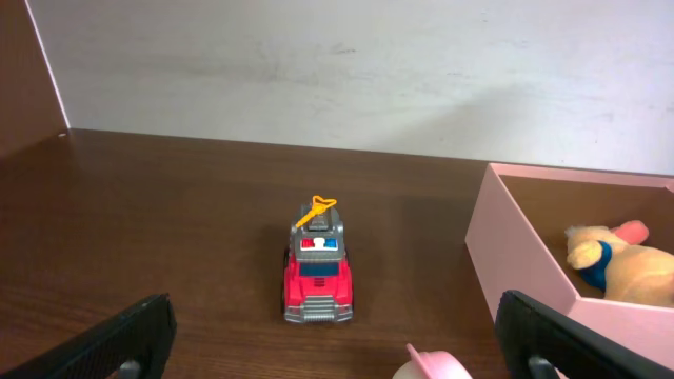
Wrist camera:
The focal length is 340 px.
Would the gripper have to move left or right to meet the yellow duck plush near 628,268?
right
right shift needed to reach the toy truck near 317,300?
no
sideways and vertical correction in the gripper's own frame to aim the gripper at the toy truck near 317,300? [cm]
left by 1.7, then down by 13.0
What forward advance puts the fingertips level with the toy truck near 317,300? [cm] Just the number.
13.9
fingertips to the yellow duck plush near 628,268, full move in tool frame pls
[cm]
right by 25.9, then down by 12.4, then forward by 17.1
